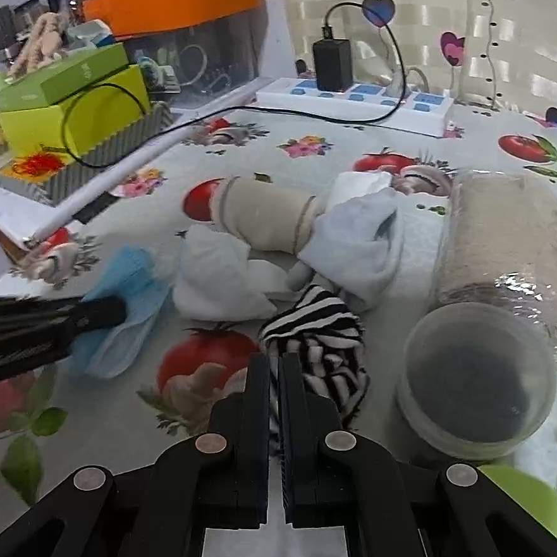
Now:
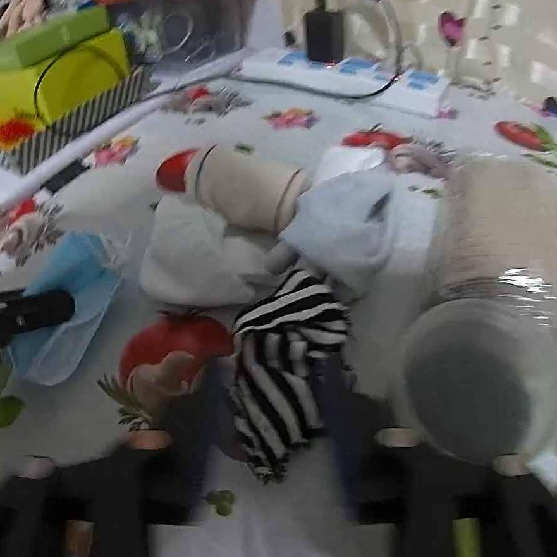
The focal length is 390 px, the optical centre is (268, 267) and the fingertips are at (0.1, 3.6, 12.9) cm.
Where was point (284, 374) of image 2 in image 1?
[304, 375]
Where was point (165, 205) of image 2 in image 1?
[194, 233]
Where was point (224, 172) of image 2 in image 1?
[246, 201]
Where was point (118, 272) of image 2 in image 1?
[166, 282]
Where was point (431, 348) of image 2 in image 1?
[432, 349]
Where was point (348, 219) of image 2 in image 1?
[358, 239]
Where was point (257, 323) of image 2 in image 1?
[280, 331]
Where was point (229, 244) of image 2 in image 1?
[253, 266]
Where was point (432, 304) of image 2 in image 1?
[431, 309]
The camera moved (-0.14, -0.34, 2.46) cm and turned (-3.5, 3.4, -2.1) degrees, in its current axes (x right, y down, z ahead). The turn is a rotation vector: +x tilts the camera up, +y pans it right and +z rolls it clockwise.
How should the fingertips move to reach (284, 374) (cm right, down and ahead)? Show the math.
In image 1: (304, 375)
Lens distortion: small
Without the rotation = (304, 375) rotated by (3.5, -3.4, 2.1) degrees = (277, 350)
Shift in y = 350 - 374 = -24 px
Pixels from centre = 350 - 267 = 83 px
Depth = (focal length × move down - pixels from centre × move ahead) / shift = (390 × (-0.34) - 83 × 2.46) / (-24) = (-132.6 - 204.18) / (-24) = -336.78 / (-24) = 14.0 cm
Right of the camera = (x - centre x) × depth / focal length = (284 - 268) × 14.0 / 390 = 0.6 cm
Down from the camera = (y - centre y) × depth / focal length = (374 - 267) × 14.0 / 390 = 3.8 cm
Offset = (right, down, depth) - fingertips = (0.6, 3.8, 14.0) - (0.1, 3.6, 12.9) = (0.5, 0.2, 1.1) cm
Is that point where the fingertips would close? maybe
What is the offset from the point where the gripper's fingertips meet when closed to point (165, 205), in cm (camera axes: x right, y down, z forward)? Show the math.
In image 1: (194, 233)
Lens distortion: small
Without the rotation = (194, 233) rotated by (3.5, -3.4, 2.1) degrees = (171, 205)
Shift in x = 171 - 165 = 6 px, too small to triangulate
Estimated depth ≈ 23.1 cm
Right of the camera ≈ -6.3 cm
Down from the camera ≈ -3.8 cm
Offset = (right, down, depth) - fingertips = (-6.3, -3.8, 23.1) - (0.1, 3.6, 12.9) = (-6.4, -7.4, 10.2) cm
Is that point where the fingertips would close? no
